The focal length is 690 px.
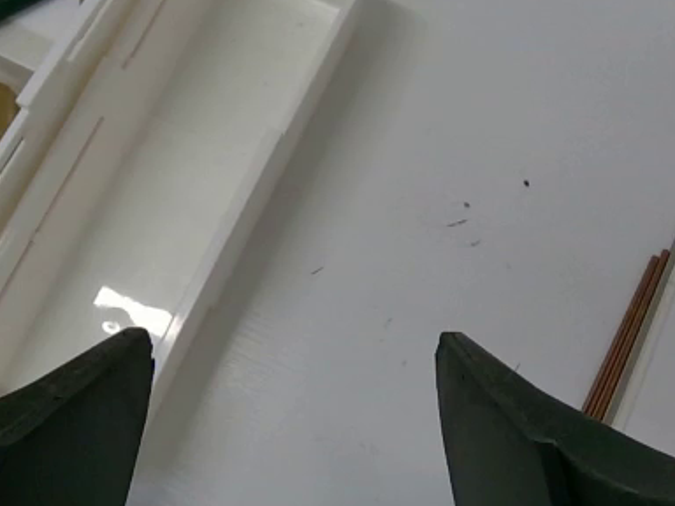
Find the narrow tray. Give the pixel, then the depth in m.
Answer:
(197, 139), 0.384 m

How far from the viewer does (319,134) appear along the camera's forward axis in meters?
0.389

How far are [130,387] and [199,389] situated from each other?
0.757ft

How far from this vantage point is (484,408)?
0.106 metres

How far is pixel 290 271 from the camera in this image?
37.1 centimetres

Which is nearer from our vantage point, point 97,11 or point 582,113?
point 97,11

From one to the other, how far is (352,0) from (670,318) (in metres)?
0.234

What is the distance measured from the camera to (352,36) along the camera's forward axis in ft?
1.319

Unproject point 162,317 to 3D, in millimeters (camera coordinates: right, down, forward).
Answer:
(-92, 34, 362)

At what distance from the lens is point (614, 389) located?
0.358 meters

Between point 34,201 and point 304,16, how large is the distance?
0.187 meters

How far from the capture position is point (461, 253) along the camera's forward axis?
37.4 cm

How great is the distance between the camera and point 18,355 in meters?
0.355

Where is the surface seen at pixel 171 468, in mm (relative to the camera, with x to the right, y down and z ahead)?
(-85, 110, 348)

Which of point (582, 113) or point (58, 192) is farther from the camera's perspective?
point (582, 113)

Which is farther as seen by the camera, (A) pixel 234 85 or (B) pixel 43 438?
(A) pixel 234 85

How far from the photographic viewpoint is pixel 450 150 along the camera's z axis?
38.8 centimetres

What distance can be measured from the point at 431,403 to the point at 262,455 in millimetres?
90
